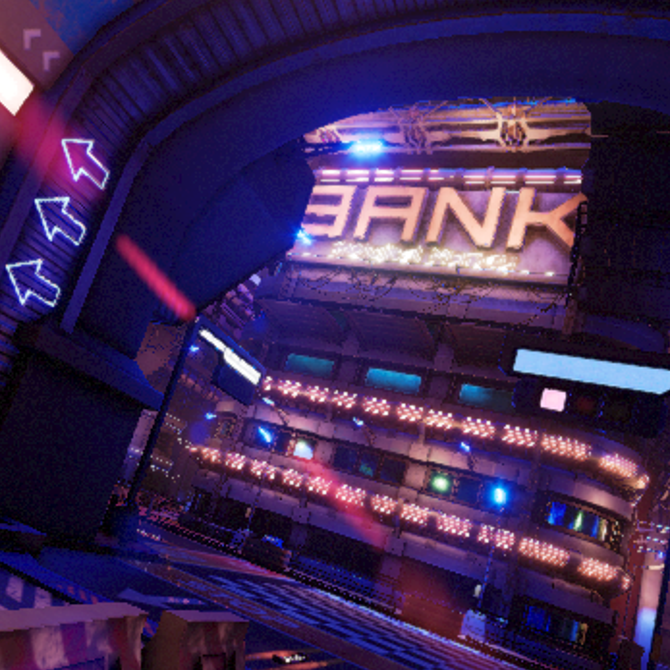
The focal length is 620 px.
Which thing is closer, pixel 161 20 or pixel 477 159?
pixel 161 20

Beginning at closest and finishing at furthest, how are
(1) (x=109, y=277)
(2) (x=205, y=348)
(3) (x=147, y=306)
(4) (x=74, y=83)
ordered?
(4) (x=74, y=83), (1) (x=109, y=277), (3) (x=147, y=306), (2) (x=205, y=348)

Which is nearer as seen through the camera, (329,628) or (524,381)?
(524,381)

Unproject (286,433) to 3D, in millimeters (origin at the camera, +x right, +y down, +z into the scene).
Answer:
(-2914, 5645, 34764)

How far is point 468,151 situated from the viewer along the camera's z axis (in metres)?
39.2

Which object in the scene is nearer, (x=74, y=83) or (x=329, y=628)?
(x=74, y=83)

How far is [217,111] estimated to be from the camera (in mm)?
14540

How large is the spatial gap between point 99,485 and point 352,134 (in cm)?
2808

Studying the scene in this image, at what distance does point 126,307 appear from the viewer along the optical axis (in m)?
14.4

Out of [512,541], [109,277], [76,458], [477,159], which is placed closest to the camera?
[76,458]

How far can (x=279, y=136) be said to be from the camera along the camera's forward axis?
1582 centimetres

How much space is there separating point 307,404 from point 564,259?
14.5m

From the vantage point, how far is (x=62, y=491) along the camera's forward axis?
12592 millimetres

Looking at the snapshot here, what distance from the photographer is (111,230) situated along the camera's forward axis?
43.3 ft

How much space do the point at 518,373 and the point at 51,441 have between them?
10012 mm

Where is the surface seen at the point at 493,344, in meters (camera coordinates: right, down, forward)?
(7.02, 0.55, 30.21)

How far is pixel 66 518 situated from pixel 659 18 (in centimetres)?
1406

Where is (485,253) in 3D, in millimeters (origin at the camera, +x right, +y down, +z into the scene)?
(7324, -4009, 33494)

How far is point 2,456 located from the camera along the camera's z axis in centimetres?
1102

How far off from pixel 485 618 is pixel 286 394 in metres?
14.7

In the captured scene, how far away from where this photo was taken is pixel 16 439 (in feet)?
37.0

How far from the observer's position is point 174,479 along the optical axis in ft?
214

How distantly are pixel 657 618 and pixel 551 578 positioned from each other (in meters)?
5.29
